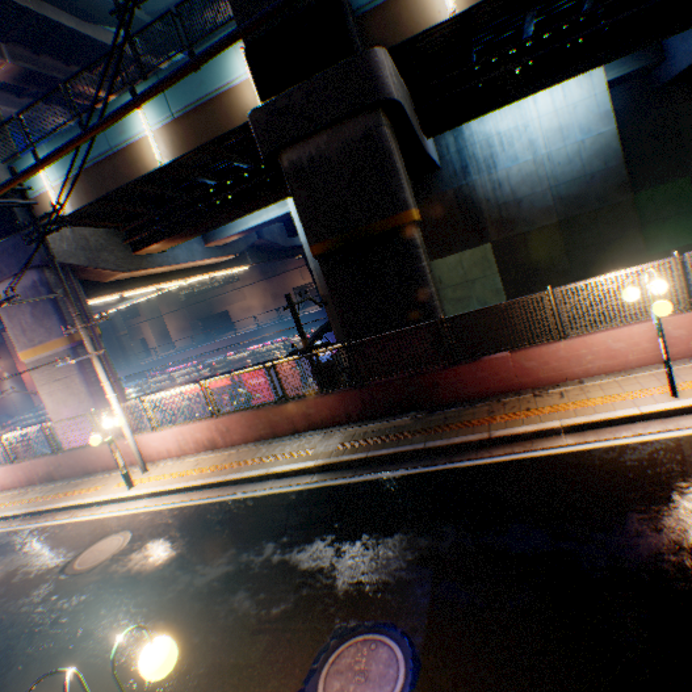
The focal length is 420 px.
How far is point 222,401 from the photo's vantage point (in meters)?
42.1

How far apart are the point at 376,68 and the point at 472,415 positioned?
907 centimetres

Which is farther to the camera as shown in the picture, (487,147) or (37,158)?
(487,147)

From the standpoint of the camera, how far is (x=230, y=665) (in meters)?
5.86

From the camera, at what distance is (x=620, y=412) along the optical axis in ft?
25.9

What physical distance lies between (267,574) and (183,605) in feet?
4.84

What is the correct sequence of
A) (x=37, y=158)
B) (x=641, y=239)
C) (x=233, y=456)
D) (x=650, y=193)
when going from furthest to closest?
(x=650, y=193) → (x=641, y=239) → (x=37, y=158) → (x=233, y=456)

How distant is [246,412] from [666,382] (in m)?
10.6

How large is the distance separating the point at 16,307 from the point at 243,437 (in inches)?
451

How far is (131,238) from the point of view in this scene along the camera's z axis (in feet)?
61.9

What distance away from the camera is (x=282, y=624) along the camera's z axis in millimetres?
6204

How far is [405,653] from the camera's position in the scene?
16.8 ft

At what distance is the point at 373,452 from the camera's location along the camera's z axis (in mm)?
9833

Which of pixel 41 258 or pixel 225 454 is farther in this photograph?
pixel 41 258

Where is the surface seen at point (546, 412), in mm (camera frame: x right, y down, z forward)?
(4215, 1380, 8835)

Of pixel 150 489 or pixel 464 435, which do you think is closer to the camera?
pixel 464 435

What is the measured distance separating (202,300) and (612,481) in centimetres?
6414

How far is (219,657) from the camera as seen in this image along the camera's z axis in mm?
6046

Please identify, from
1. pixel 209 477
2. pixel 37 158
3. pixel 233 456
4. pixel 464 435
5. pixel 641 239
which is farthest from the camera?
pixel 641 239

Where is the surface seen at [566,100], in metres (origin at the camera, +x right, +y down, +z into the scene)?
(9.37, -10.46, 17.13)

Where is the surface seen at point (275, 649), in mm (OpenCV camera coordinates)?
(-940, 4010, 5843)

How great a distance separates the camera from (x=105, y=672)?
6514 mm

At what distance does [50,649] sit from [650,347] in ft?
41.9
